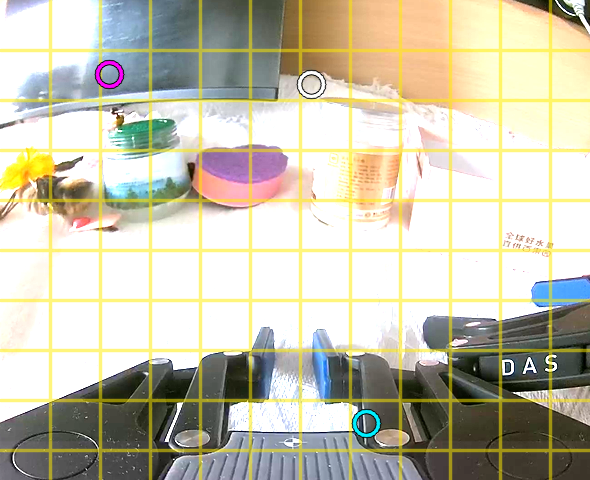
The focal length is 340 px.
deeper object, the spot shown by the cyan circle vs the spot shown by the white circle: The spot shown by the white circle
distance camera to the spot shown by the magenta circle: 456mm
